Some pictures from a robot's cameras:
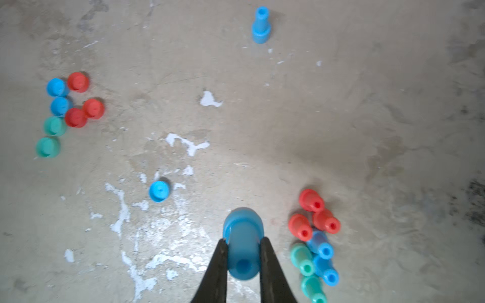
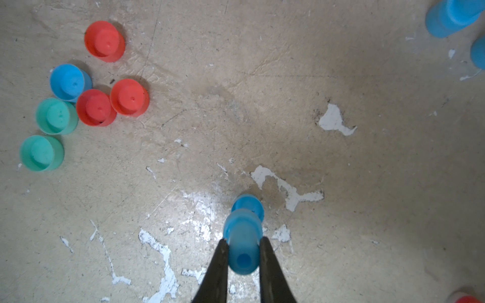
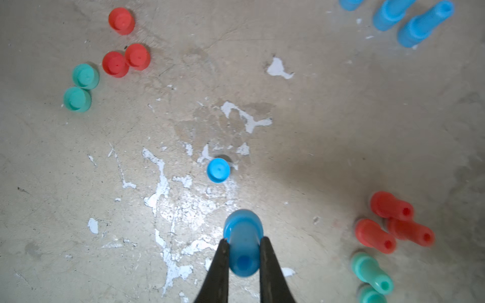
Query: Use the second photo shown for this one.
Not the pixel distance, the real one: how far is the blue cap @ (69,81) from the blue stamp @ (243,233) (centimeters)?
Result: Approx. 17.2 cm
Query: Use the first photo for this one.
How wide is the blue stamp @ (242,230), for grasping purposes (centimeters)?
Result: Approx. 1.7 cm
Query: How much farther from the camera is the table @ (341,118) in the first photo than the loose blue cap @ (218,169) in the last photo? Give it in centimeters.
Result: 4.1 cm
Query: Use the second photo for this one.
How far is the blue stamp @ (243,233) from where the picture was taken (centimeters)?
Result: Approx. 9.5 cm
